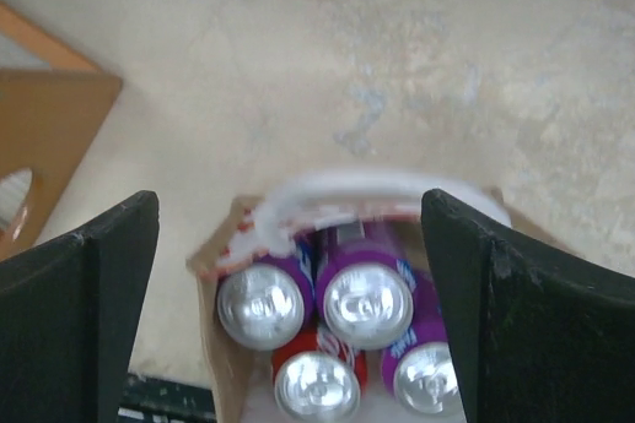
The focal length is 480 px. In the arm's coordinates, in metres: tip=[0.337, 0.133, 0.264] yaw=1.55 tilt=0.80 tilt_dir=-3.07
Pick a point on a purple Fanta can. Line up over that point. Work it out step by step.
Purple Fanta can: pixel (267, 299)
Spot straight below the gripper: (320, 138)
Offset right in the picture ~ -0.028 m
Offset up in the picture ~ -0.092 m
Picture right, in the arm's axes = (cos(yaw), sin(yaw)) = (cos(1.55), sin(1.55)) = (0.021, 1.000)
Picture up, in the arm's axes = (-sin(yaw), cos(yaw)) = (-1.000, 0.021)
Move = offset right * picture right + offset up * picture up = -0.028 * (0.021, 1.000) + (-0.092) * (-1.000, 0.021) = (0.091, -0.030) m
New position = tip + move = (0.337, 0.133) + (0.091, -0.030) = (0.428, 0.103) m
Distance to move = sqrt(0.091**2 + (-0.030)**2) = 0.096 m
Lined up to begin with (within 0.02 m)? 0.096 >= 0.02, so no
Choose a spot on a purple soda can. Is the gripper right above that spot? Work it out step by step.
Purple soda can: pixel (365, 278)
Spot straight below the gripper: (320, 138)
Offset right in the picture ~ 0.032 m
Offset up in the picture ~ -0.076 m
Picture right, in the arm's axes = (cos(yaw), sin(yaw)) = (cos(1.55), sin(1.55)) = (0.021, 1.000)
Picture up, in the arm's axes = (-sin(yaw), cos(yaw)) = (-1.000, 0.021)
Move = offset right * picture right + offset up * picture up = 0.032 * (0.021, 1.000) + (-0.076) * (-1.000, 0.021) = (0.077, 0.030) m
New position = tip + move = (0.337, 0.133) + (0.077, 0.030) = (0.414, 0.163) m
Distance to move = sqrt(0.077**2 + 0.030**2) = 0.083 m
Lined up (within 0.02 m)? 0.083 >= 0.02, so no
